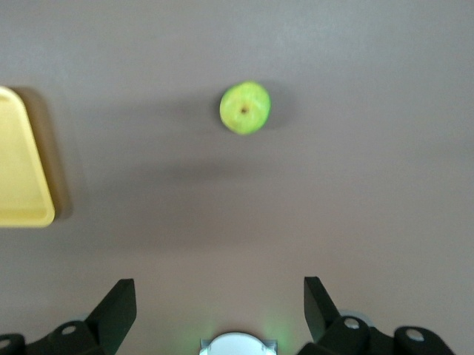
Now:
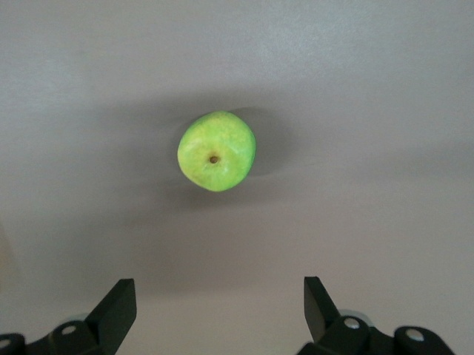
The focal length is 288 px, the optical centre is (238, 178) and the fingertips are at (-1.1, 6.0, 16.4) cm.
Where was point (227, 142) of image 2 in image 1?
[254, 99]
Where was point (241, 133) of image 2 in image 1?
[263, 94]
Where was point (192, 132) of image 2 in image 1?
[230, 92]
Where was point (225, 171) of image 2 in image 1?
[251, 119]
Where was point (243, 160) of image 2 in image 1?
[263, 113]
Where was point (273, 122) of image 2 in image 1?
[283, 90]
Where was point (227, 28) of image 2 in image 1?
[255, 23]
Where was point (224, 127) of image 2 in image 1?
[253, 89]
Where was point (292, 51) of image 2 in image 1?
[298, 42]
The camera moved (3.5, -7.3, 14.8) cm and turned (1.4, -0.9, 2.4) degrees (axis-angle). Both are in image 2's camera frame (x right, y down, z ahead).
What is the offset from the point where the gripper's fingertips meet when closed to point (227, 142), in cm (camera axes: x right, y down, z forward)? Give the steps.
In image 1: (254, 99)
Lens distortion: small
With the camera's turn undone = (254, 99) rotated by (-1.4, 0.9, -2.4) degrees = (255, 106)
Disparity in y = 106 - 142 = -36 px
Pixels from centre = 106 - 178 = -72 px
Depth = (focal length * move down - pixels from centre * move ahead) / disparity = (288 * (-7.3) - (-72) * 14.8) / (-36) = (-2102.4 - (-1065.6)) / (-36) = -1036.8 / (-36) = 28.8 cm
Right of the camera = (x - centre x) * depth / focal length = (227 - 238) * 28.8 / 288 = -1.1 cm
Down from the camera = (y - centre y) * depth / focal length = (142 - 178) * 28.8 / 288 = -3.6 cm
From the fingertips = (right, down, depth) - fingertips = (-1.1, -3.6, 28.8) - (-1.1, 6.0, 16.4) = (0.0, -9.6, 12.4) cm
Between the fingers? no
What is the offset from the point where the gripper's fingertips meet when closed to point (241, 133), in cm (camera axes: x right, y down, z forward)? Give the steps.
In image 1: (263, 94)
Lens distortion: small
With the camera's turn undone = (263, 94) rotated by (-1.4, 0.9, -2.4) degrees = (264, 100)
Disparity in y = 100 - 133 = -33 px
Pixels from centre = 100 - 178 = -78 px
Depth = (focal length * move down - pixels from centre * move ahead) / disparity = (288 * (-7.3) - (-78) * 14.8) / (-33) = (-2102.4 - (-1154.4)) / (-33) = -948 / (-33) = 28.7 cm
Right of the camera = (x - centre x) * depth / focal length = (241 - 238) * 28.7 / 288 = 0.3 cm
Down from the camera = (y - centre y) * depth / focal length = (133 - 178) * 28.7 / 288 = -4.5 cm
From the fingertips = (right, down, depth) - fingertips = (0.3, -4.5, 28.7) - (-1.1, 6.0, 16.4) = (1.4, -10.5, 12.3) cm
Between the fingers? no
